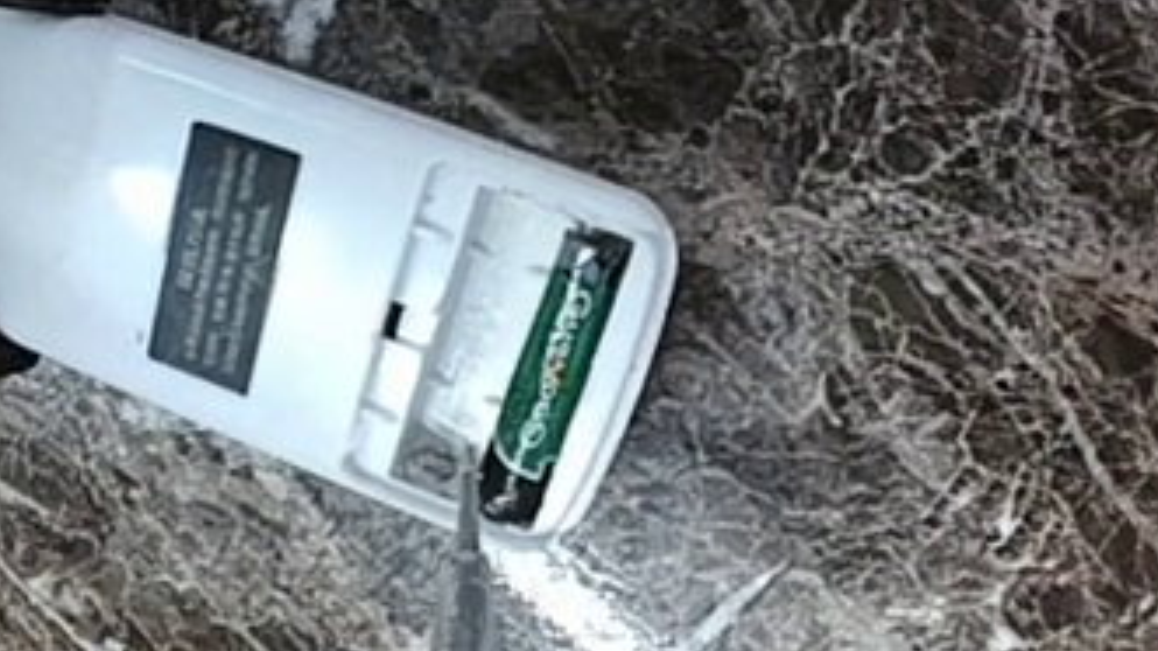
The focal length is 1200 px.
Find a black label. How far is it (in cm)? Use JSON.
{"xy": [239, 183], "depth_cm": 16.4}
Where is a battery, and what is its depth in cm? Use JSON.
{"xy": [589, 271], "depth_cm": 16.0}
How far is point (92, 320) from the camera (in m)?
0.175
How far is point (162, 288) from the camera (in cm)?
17.1
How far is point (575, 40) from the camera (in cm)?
19.3
